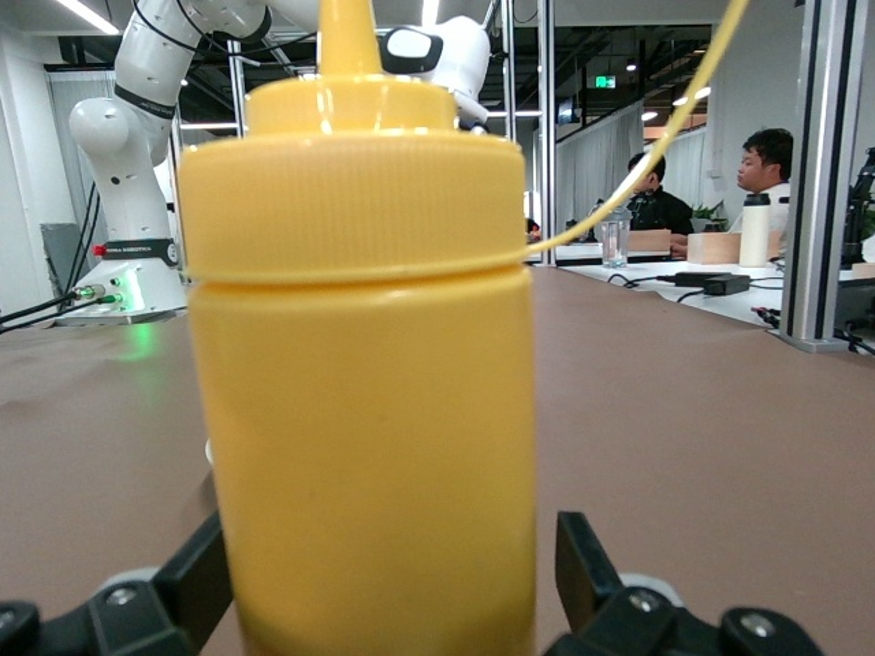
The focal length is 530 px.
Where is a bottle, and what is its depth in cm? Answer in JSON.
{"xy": [360, 304], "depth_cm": 7.8}
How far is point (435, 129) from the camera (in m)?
0.086
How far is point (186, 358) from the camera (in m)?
0.664
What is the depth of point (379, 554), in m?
0.087
